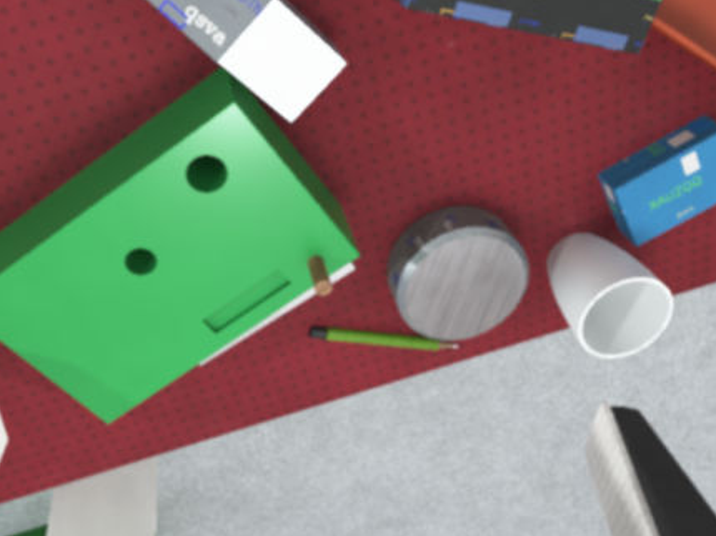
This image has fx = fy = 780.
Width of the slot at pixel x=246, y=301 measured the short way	13 mm
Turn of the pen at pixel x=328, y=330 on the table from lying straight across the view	16°
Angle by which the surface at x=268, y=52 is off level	0°
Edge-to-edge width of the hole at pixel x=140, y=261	17 mm
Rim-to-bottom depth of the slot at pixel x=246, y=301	4 mm
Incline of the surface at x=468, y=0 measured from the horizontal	0°
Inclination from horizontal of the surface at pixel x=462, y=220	89°
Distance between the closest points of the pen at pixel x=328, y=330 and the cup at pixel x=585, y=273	76 mm
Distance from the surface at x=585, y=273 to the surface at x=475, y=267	67 mm
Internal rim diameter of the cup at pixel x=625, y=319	56 mm
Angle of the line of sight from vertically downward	35°
